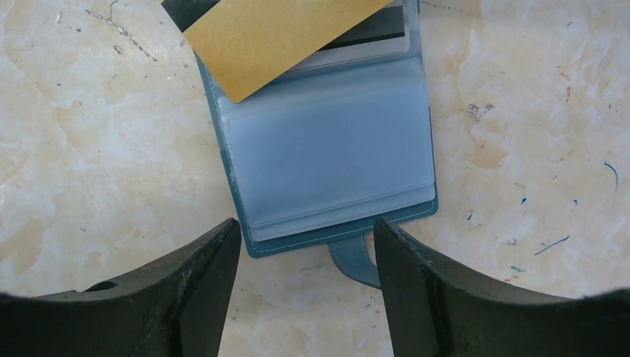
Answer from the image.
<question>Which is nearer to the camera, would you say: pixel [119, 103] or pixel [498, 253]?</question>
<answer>Pixel [119, 103] is nearer.</answer>
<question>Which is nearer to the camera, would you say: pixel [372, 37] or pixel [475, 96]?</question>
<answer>Pixel [372, 37] is nearer.</answer>
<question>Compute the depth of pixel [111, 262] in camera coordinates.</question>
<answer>Approximately 15.9 centimeters.</answer>
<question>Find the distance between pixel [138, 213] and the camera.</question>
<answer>Roughly 15.5 centimeters.</answer>
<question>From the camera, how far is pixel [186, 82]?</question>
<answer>14.5 centimeters, roughly.</answer>
